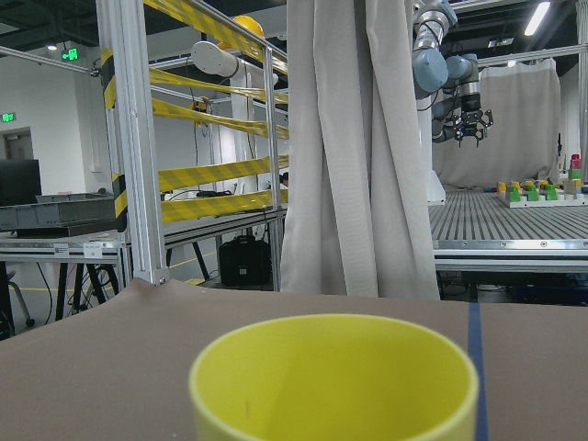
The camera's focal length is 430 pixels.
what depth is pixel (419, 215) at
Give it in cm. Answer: About 93.2 centimetres
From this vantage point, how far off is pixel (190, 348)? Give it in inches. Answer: About 13.9 inches
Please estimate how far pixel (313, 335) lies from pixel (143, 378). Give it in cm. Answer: About 20.4 centimetres
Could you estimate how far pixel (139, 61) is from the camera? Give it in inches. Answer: About 20.4 inches
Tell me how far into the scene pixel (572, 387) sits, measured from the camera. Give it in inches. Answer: About 10.2 inches
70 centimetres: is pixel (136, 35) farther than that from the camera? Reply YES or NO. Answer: NO
